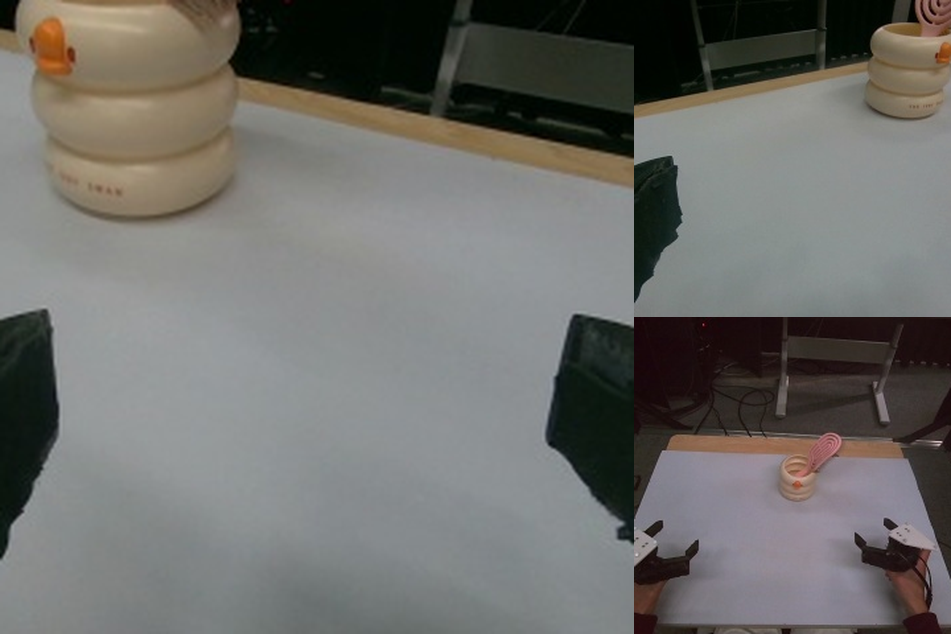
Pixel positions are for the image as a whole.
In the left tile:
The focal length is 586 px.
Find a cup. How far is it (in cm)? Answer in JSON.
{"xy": [130, 97], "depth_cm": 25.5}
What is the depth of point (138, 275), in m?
0.26
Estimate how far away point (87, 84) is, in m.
0.25
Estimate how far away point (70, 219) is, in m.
0.29
